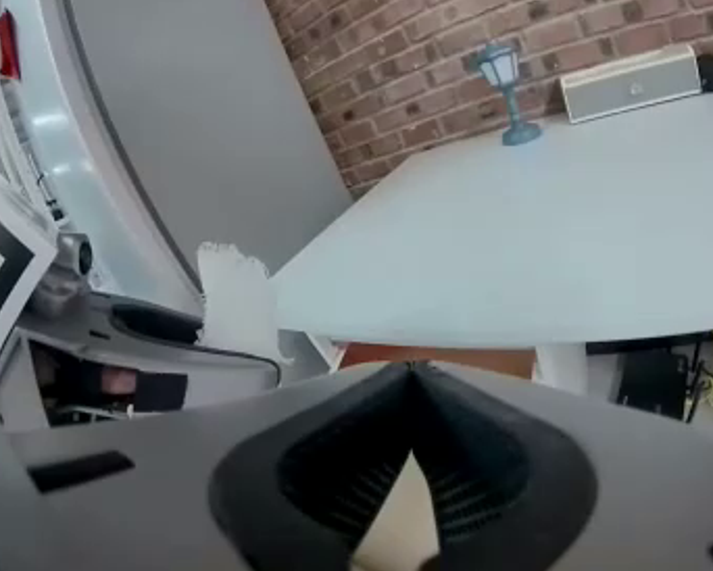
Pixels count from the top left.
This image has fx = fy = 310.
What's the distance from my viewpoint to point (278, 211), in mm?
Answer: 672
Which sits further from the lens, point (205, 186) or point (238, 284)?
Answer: point (205, 186)
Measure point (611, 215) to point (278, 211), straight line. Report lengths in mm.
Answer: 612
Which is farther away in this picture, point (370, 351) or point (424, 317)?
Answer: point (370, 351)
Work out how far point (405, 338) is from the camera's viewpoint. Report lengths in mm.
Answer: 241
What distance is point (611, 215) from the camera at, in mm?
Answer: 213
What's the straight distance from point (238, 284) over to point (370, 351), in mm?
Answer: 287
